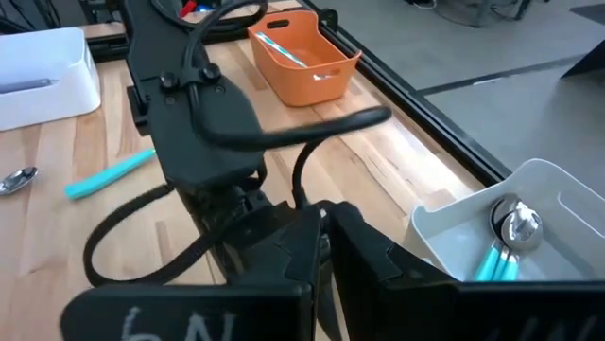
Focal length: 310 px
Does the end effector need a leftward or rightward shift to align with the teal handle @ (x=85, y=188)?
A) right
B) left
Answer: B
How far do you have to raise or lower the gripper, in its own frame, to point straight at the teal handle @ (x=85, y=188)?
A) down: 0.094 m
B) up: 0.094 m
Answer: A
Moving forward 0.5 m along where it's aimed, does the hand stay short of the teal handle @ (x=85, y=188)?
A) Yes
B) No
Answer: B
